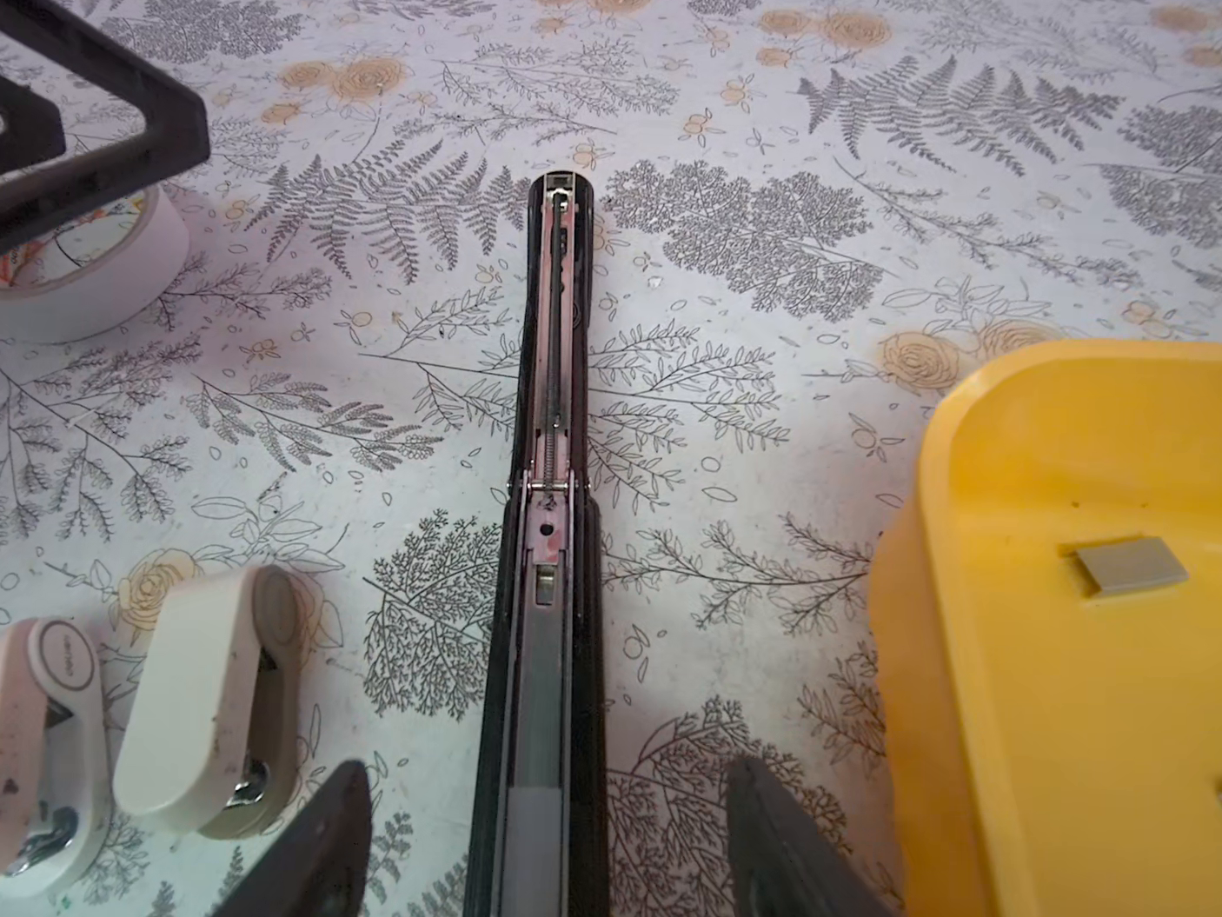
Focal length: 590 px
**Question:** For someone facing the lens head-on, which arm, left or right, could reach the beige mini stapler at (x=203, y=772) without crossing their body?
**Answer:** right

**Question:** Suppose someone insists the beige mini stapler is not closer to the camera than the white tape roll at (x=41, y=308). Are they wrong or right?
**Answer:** wrong

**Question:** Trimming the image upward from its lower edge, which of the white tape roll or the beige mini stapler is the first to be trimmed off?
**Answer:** the beige mini stapler

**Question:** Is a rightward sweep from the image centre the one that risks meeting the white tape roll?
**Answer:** no

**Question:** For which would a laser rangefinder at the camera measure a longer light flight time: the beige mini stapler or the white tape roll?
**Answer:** the white tape roll

